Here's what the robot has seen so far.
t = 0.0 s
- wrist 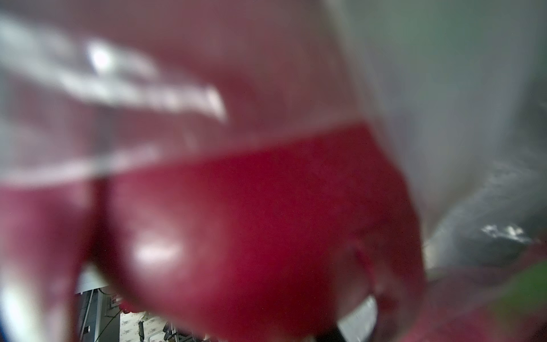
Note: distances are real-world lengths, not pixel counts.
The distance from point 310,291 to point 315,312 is 0.3 inches.
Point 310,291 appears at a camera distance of 3.3 inches.
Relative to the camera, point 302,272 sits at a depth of 3.4 inches.
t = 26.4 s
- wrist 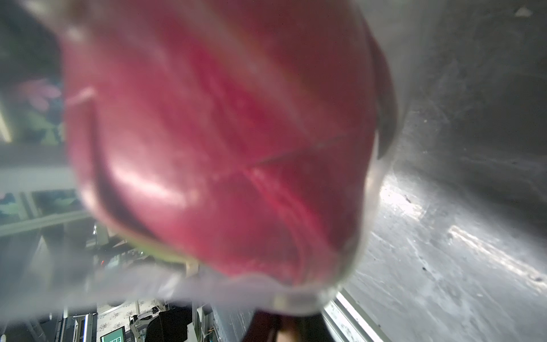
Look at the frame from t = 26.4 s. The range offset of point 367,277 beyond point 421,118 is 1.8 inches.
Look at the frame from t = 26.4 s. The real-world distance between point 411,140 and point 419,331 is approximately 5.5 inches.
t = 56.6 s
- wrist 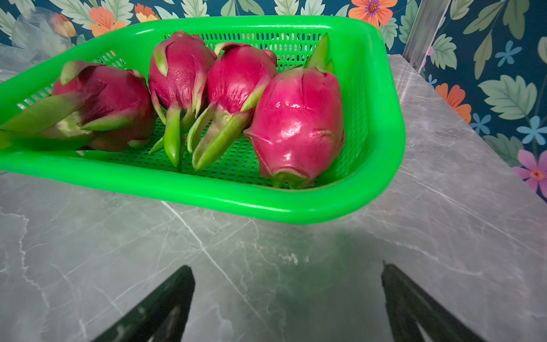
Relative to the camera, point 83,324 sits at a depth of 5.9 inches.
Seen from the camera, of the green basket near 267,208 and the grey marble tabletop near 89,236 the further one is the grey marble tabletop.
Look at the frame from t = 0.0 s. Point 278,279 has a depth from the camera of 2.8 inches.
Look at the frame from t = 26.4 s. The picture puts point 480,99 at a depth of 4.4 inches.
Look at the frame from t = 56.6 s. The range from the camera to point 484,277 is 5.9 inches.
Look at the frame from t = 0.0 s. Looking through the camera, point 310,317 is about 2.5 inches away.
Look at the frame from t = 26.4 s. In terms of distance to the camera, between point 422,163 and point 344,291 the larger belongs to point 344,291.
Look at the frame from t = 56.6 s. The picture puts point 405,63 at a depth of 14.8 inches.
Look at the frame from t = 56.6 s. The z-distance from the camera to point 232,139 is 7.1 inches.
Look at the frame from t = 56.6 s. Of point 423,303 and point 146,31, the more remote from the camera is point 146,31.
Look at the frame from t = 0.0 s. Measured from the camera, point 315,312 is 3.0 inches away.
